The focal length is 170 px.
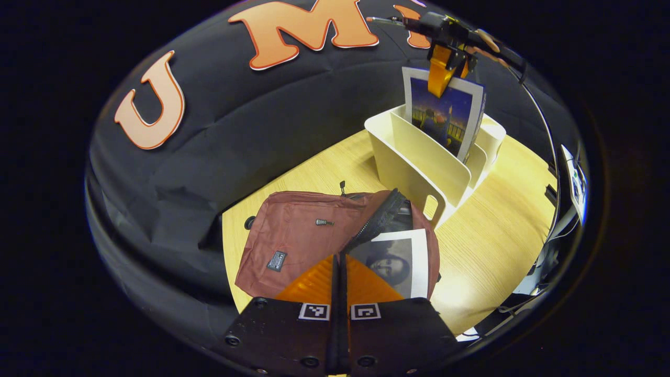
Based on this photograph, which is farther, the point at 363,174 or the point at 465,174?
the point at 363,174

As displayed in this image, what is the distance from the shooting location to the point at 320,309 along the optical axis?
6.4 centimetres

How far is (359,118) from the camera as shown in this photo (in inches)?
20.76

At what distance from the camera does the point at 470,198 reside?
328 mm

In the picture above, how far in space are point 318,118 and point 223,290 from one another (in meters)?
0.828

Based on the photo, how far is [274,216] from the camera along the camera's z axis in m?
0.393

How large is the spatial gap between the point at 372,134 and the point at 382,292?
32.5 cm

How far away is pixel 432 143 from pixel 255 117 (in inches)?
16.89

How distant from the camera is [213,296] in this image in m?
0.419

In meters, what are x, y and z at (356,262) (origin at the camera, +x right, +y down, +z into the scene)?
(0.019, 0.066, 0.126)

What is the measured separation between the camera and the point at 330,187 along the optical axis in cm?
49.2

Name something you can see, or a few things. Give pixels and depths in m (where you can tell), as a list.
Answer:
- maroon schoolbag (293,235): 0.357 m
- wooden table (497,235)
- cream bookshelf (419,162): 0.371 m
- screen (576,183)
- grey portrait cover (400,259)
- dark blue book (445,118): 0.247 m

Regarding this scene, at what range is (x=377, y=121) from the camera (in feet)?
1.177

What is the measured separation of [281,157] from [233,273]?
45.8 centimetres

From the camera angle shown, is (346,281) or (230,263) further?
(230,263)

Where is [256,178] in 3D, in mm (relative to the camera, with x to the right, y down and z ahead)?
(-269, -52, 538)

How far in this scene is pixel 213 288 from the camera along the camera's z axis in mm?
437
